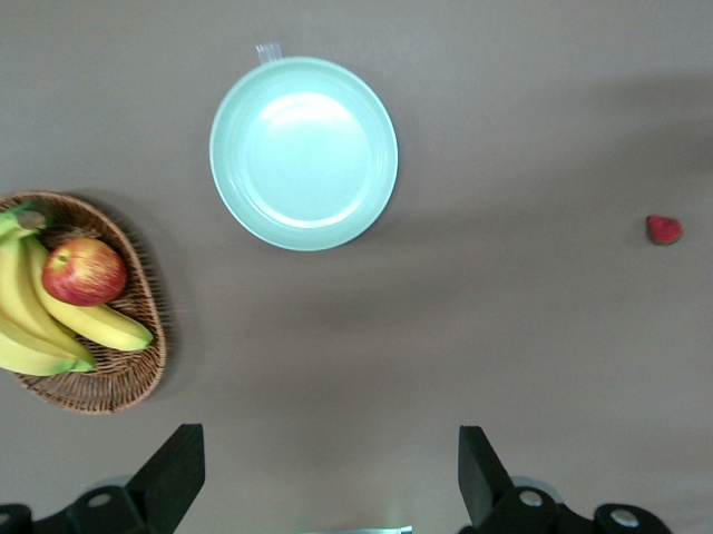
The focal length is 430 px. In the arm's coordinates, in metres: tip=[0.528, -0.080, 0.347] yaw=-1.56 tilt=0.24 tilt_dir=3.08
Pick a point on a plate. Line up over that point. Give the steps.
Plate: pixel (305, 152)
Going straight down, the gripper lands at: (354, 231)
Gap right in the image ≈ -0.052 m
Gap up in the image ≈ 0.084 m
Image right, in the arm's axes = (cos(yaw), sin(yaw)) = (cos(-1.56), sin(-1.56)) = (0.011, -1.000)
Image up, in the arm's axes = (-sin(yaw), cos(yaw)) = (1.000, 0.011)
Move = gap right × image right + gap up × image up = -0.052 × (0.011, -1.000) + 0.084 × (1.000, 0.011) = (0.083, 0.053) m
Goal = tip + move = (0.528, -0.080) + (0.083, 0.053) = (0.611, -0.027) m
Distance to move = √(0.083² + 0.053²) = 0.098 m
Already lined up (within 0.02 m)? 0.098 ≥ 0.02, so no
